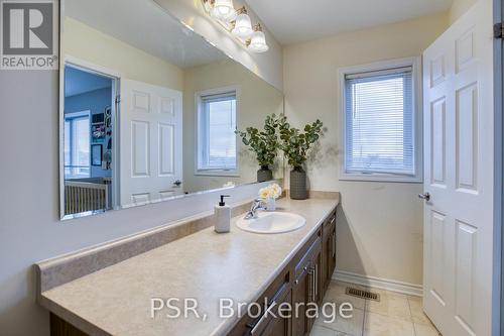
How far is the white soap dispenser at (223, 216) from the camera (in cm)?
136.9
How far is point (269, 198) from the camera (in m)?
1.881
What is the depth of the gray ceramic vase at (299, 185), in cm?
247.1
